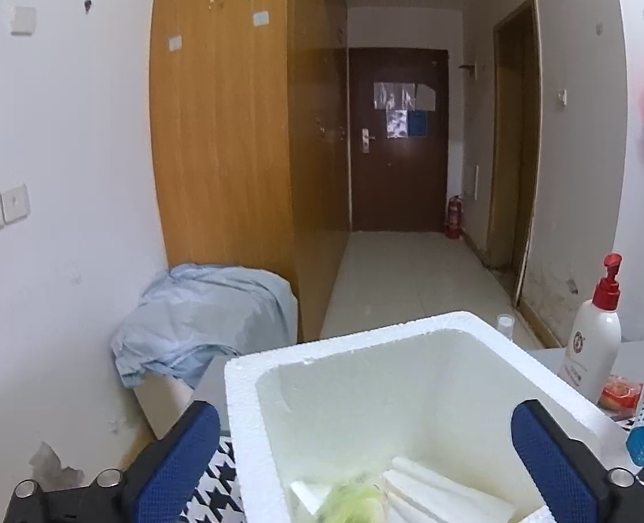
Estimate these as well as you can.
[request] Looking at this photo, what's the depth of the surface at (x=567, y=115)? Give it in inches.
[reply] 52.5 inches, roughly.
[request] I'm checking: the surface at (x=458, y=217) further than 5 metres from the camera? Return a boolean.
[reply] false
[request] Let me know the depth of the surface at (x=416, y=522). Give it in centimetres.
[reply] Maybe 18.3 centimetres.
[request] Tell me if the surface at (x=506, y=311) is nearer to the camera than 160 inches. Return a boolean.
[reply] true
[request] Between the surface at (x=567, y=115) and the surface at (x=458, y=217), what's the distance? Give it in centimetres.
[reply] Estimated: 218.6 centimetres.
